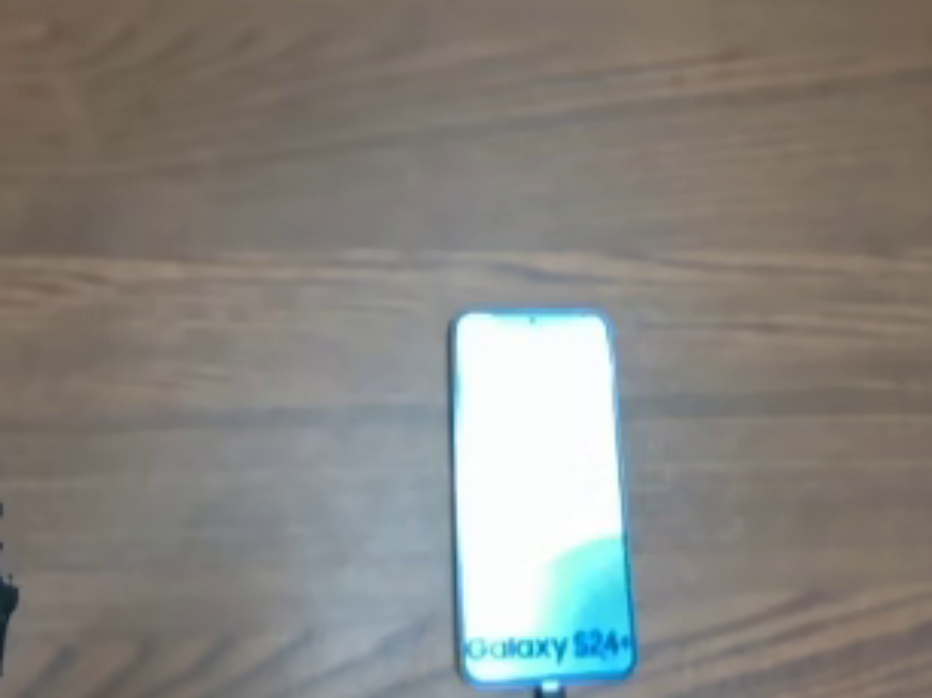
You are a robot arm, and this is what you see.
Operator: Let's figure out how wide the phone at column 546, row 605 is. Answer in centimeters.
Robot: Around 7.5 centimeters.
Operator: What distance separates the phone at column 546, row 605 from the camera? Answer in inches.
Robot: Around 16.4 inches.
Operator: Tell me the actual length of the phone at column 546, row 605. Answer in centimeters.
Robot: Around 15.7 centimeters.
